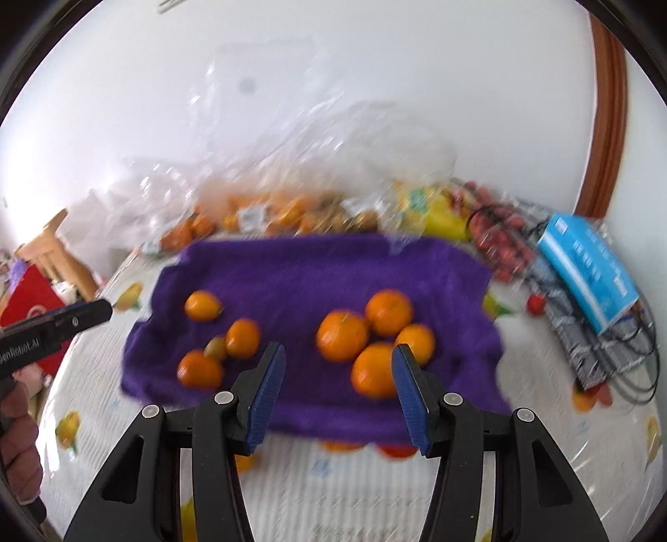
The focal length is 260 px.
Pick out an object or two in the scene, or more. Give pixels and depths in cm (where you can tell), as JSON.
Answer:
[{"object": "blue pack", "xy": [588, 267]}, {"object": "purple towel", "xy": [292, 271], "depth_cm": 31.1}]

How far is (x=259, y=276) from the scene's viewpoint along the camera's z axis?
0.311 meters

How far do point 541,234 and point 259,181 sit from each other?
0.424 m

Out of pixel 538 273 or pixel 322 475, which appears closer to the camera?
pixel 322 475

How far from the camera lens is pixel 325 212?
1.163 feet

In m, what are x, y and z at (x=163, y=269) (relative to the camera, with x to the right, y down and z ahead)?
(-0.223, -0.018, 0.272)

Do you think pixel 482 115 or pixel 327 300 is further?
pixel 482 115

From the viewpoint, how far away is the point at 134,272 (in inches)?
14.01

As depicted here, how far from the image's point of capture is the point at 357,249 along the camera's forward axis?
0.991 ft

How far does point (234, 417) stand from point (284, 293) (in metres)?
0.222

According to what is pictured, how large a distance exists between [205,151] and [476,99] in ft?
1.347

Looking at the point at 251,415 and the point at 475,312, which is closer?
the point at 251,415

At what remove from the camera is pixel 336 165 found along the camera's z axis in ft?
0.910

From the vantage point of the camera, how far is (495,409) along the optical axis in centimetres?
14.3

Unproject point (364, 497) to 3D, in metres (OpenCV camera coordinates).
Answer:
(0.019, 0.156, 0.139)

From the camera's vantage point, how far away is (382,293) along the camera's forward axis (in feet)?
0.765

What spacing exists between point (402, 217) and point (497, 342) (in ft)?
0.651

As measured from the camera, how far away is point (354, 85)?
0.312 metres
